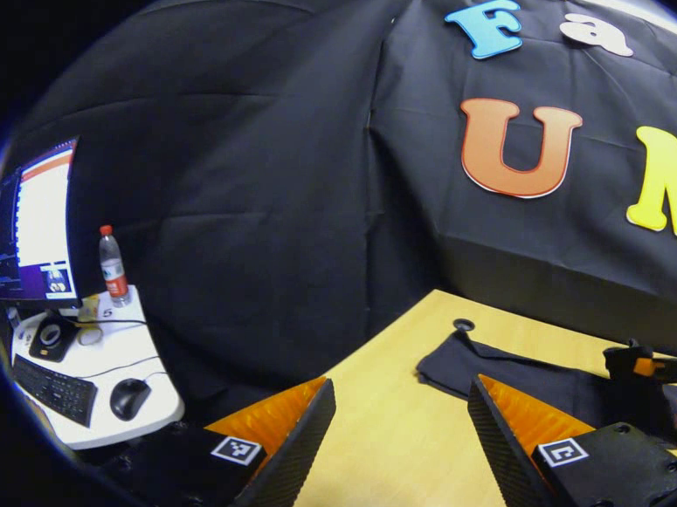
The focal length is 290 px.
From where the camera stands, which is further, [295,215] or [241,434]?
[295,215]

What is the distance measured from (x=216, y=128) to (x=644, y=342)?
1.282m

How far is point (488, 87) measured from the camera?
552 mm

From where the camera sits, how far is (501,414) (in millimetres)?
81

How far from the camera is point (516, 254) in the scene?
0.588m

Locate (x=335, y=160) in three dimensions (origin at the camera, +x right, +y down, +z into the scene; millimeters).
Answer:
(-19, -297, 753)

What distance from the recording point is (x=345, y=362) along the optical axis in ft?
1.492

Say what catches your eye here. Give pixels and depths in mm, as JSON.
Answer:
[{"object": "pale wooden bench", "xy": [395, 468], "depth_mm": 235}]

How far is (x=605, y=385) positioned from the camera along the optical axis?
0.286 m

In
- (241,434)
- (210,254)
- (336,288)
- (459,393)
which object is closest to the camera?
(241,434)

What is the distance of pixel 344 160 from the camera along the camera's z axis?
0.764 m

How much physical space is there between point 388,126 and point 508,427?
824mm

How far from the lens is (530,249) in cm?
56.1

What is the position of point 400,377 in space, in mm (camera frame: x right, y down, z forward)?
(93, 232, 411)

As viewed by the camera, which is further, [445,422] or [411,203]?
[411,203]

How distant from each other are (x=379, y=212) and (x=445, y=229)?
8.39 inches

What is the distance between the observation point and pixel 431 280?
31.64 inches

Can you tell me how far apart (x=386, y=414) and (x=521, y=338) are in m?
0.391
